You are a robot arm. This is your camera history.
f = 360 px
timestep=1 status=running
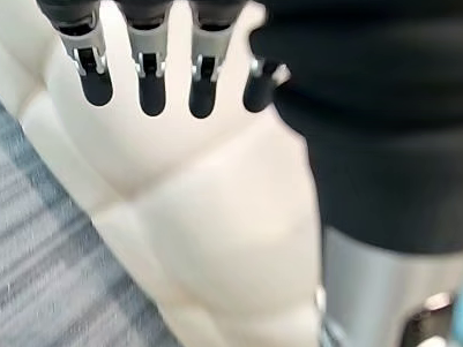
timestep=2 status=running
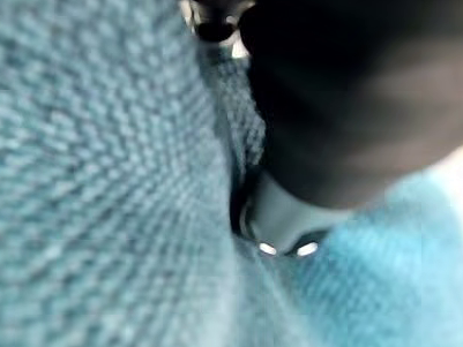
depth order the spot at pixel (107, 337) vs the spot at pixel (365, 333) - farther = spot at pixel (365, 333)
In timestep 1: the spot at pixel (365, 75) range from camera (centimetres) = 6.2
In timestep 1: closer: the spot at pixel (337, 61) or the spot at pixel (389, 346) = spot at pixel (337, 61)
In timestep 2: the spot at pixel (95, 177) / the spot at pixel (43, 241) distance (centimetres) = 1.1
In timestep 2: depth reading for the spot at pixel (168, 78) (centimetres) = 6.0
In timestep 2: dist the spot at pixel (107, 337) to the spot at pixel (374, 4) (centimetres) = 5.7
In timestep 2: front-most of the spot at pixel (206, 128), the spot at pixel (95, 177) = spot at pixel (95, 177)
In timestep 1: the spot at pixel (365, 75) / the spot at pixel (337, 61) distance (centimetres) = 0.5
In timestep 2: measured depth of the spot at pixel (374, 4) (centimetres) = 5.1
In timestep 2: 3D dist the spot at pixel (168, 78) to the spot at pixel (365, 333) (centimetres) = 8.6
